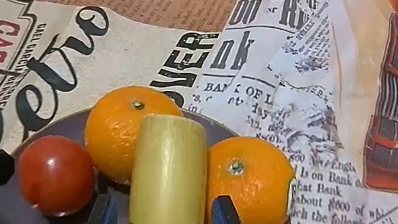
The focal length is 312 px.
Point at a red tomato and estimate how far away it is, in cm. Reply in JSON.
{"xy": [56, 175], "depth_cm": 16.8}
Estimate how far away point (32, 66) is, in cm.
31.5
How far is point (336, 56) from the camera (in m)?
0.25
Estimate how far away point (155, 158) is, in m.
0.14
